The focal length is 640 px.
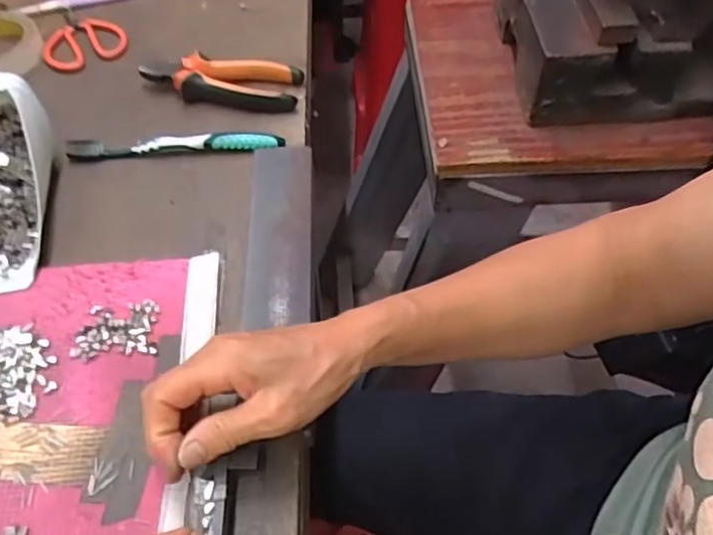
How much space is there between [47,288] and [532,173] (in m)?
0.432

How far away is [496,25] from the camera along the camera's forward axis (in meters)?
0.712

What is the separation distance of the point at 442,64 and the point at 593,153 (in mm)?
188

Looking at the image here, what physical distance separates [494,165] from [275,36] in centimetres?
27.7

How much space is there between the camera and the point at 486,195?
0.632 m

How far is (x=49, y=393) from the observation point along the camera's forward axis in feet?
1.339

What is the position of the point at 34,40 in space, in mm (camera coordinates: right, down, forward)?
(-337, -238, 656)

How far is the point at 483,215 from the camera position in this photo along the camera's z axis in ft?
2.136

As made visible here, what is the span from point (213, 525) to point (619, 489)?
0.950ft

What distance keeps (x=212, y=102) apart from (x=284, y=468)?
0.348 metres

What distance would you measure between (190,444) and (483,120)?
43.0 centimetres

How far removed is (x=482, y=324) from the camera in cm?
40.1

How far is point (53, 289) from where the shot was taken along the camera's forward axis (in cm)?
45.7

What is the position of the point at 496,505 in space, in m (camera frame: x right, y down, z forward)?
(0.114, 0.195, 0.525)

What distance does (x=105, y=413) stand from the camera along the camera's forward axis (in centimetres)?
40.1

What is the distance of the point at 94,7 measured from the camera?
703 millimetres

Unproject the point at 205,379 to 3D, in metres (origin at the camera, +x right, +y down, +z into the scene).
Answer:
(-0.081, 0.060, 0.338)

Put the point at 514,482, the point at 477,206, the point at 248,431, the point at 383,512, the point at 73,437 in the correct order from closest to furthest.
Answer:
the point at 248,431 → the point at 73,437 → the point at 514,482 → the point at 383,512 → the point at 477,206

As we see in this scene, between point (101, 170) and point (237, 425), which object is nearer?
point (237, 425)

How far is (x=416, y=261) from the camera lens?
692 mm

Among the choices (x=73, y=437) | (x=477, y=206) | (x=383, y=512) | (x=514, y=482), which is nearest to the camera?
(x=73, y=437)

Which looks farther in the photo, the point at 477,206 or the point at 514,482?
the point at 477,206
